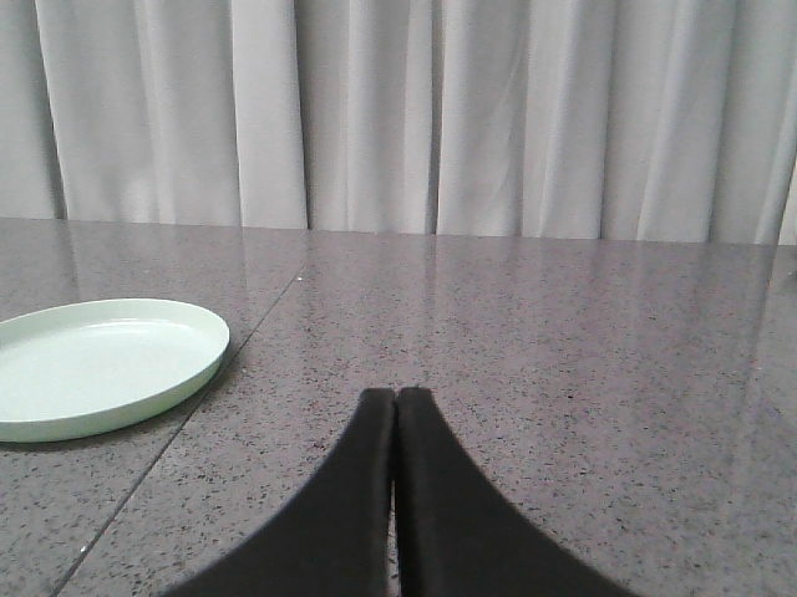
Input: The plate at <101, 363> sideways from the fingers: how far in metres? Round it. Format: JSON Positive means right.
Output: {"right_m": -0.20}
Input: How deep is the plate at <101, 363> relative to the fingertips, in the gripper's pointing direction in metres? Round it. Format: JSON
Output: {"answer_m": 0.29}
